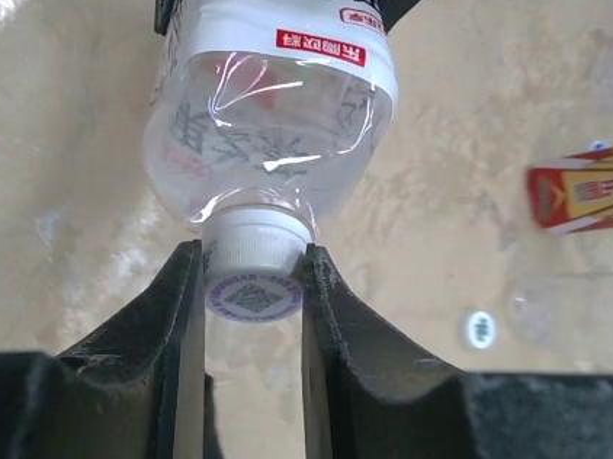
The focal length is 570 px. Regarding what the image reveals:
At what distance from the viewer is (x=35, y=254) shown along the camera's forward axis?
0.305 metres

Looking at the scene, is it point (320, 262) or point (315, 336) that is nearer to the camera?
point (315, 336)

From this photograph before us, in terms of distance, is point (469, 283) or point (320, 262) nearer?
point (320, 262)

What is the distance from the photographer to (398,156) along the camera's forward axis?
44.6cm

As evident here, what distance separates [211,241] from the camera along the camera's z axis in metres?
0.146

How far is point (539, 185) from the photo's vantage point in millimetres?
507

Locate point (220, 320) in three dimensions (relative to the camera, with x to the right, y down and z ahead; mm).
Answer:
(-55, 57, 360)

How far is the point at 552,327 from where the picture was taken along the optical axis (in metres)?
0.494

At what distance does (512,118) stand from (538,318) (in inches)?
6.90

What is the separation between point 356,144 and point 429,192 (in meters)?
0.307

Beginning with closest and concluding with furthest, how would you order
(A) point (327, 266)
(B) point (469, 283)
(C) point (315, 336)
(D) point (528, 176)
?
(C) point (315, 336), (A) point (327, 266), (B) point (469, 283), (D) point (528, 176)

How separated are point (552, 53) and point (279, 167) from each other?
19.38 inches

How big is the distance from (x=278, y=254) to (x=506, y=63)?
452mm

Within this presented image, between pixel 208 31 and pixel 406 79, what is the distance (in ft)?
1.073

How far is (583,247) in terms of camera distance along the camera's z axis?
1.823 feet

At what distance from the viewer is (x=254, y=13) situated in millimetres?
158

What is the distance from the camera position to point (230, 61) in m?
0.151

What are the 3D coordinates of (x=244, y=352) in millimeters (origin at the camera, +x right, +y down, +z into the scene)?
(-40, 78, 368)

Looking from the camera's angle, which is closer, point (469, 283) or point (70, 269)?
point (70, 269)

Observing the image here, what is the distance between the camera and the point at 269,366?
1.234 ft

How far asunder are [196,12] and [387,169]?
0.294m

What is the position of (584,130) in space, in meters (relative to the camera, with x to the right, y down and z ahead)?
(0.271, -0.098, 0.573)

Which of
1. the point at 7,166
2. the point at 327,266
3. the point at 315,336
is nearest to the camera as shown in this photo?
the point at 315,336
